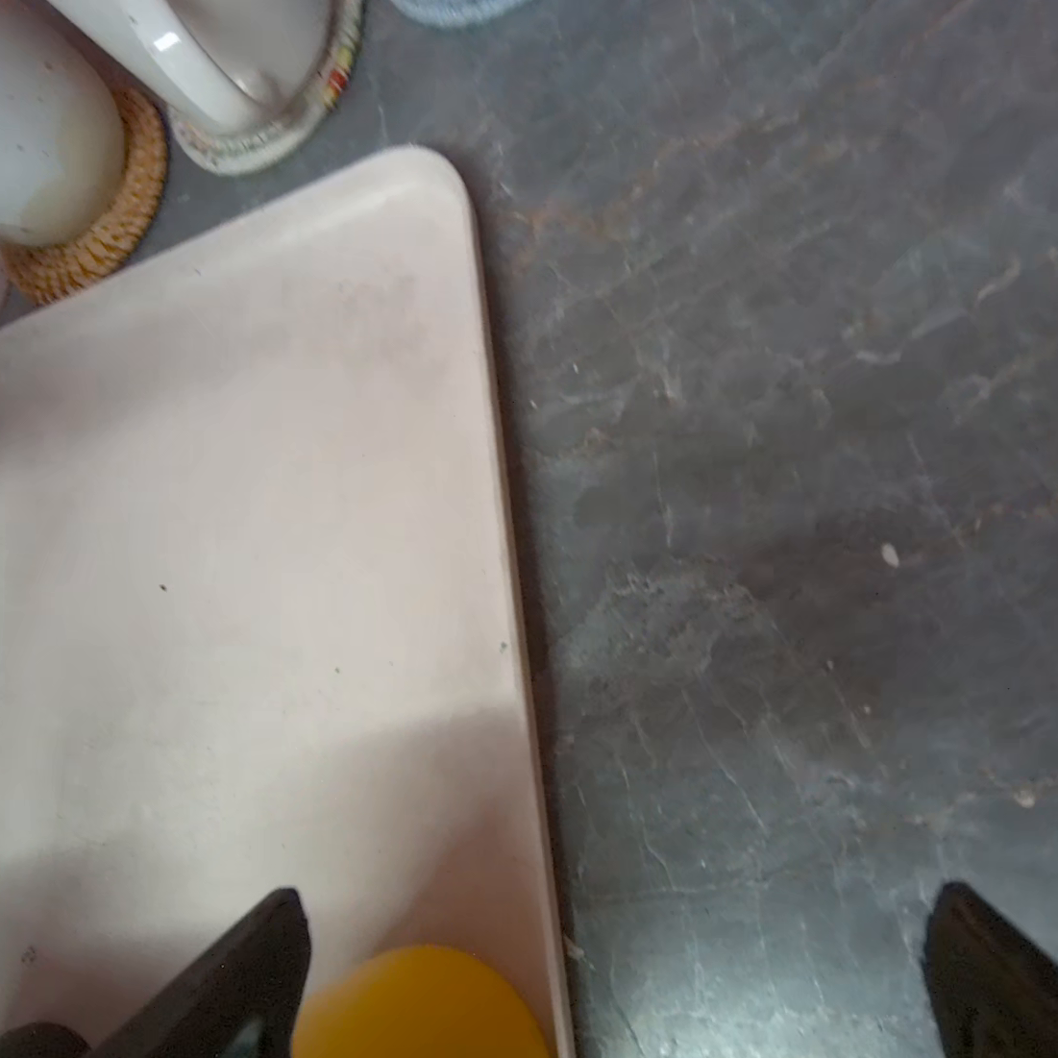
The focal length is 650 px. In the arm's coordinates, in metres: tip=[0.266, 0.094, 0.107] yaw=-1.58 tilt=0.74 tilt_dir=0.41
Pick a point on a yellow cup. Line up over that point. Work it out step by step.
Yellow cup: pixel (415, 1049)
Spot straight below the gripper: (720, 818)
Offset right in the picture ≈ -0.064 m
Offset up in the picture ≈ -0.043 m
Picture right, in the arm's axes = (cos(yaw), sin(yaw)) = (cos(-1.58), sin(-1.58)) = (-0.009, -1.000)
Picture up, in the arm's axes = (-sin(yaw), cos(yaw)) = (1.000, -0.009)
Move = offset right · picture right + offset up · picture up = -0.064 · (-0.009, -1.000) + (-0.043) · (1.000, -0.009) = (-0.042, 0.064) m
New position = tip + move = (0.266, 0.094) + (-0.042, 0.064) = (0.224, 0.158) m
Distance to move = √((-0.042)² + 0.064²) = 0.077 m
Lined up before moving (within 0.02 m)? 0.077 ≥ 0.02, so no
